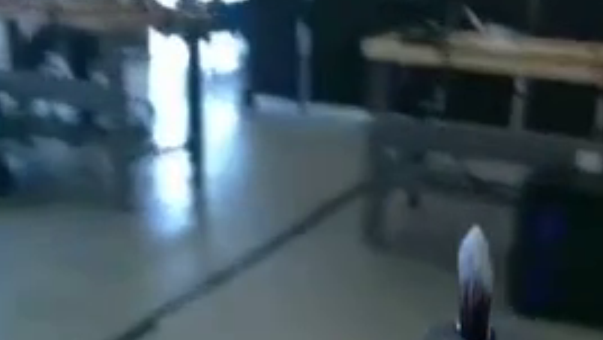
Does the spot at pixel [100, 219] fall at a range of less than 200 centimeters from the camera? no
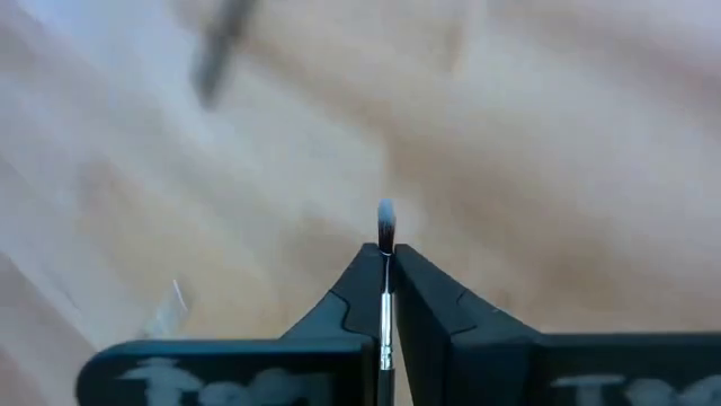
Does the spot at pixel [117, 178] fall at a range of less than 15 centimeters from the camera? no
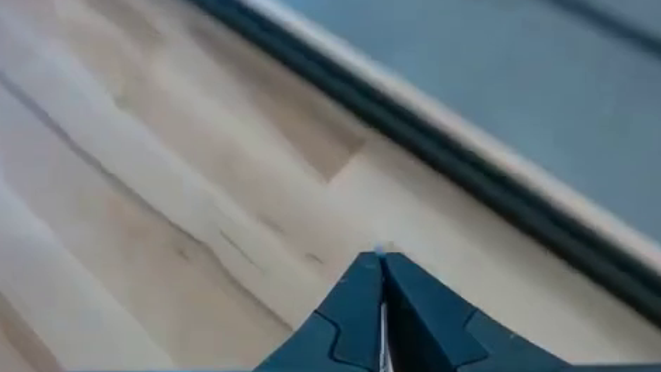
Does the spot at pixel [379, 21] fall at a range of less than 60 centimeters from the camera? no
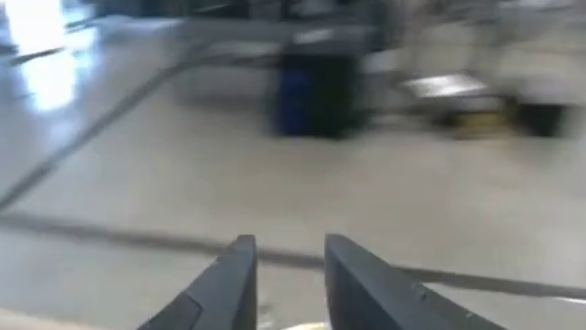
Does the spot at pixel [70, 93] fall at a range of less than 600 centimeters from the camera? yes
